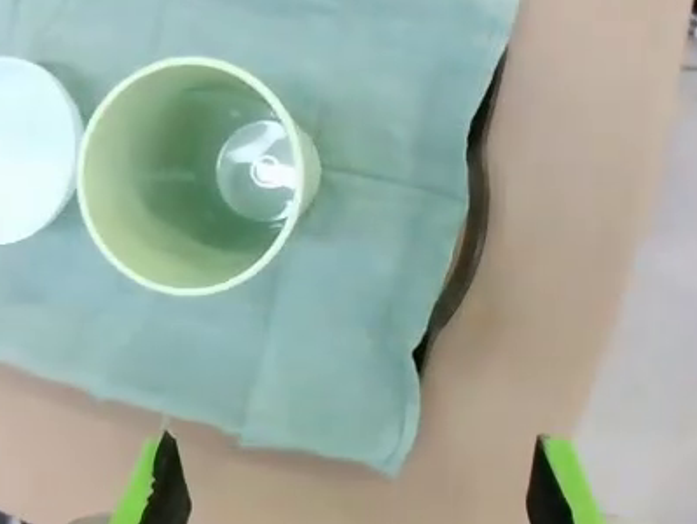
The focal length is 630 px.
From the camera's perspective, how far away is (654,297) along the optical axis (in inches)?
46.93

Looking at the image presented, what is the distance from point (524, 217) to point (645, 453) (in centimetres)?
111.9

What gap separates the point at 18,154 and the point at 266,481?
0.271 meters

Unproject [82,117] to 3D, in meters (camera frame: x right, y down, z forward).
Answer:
(-0.170, -0.094, 0.377)

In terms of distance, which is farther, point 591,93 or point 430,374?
point 430,374

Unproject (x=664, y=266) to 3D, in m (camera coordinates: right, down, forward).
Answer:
(0.643, 0.005, 1.181)

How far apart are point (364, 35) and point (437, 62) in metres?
0.046

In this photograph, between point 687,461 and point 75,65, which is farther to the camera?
point 687,461

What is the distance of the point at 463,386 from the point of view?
39.9cm

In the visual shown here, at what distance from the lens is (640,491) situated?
126.4 cm

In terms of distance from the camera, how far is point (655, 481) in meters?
1.257

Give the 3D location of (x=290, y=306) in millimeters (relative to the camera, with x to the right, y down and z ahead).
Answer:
(-35, 27, 387)

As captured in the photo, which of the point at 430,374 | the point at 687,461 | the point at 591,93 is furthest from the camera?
the point at 687,461

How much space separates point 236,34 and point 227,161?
0.257 feet

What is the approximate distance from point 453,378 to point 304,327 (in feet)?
0.331

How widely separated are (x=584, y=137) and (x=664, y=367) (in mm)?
1038

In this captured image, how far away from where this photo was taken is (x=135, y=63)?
14.54 inches

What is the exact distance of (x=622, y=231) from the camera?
376 millimetres

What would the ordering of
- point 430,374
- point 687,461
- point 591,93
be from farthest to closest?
point 687,461 > point 430,374 > point 591,93

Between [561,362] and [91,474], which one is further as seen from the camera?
[91,474]

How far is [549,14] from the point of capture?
0.359m

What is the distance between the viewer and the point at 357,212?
0.377 meters

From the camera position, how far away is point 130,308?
1.286 ft
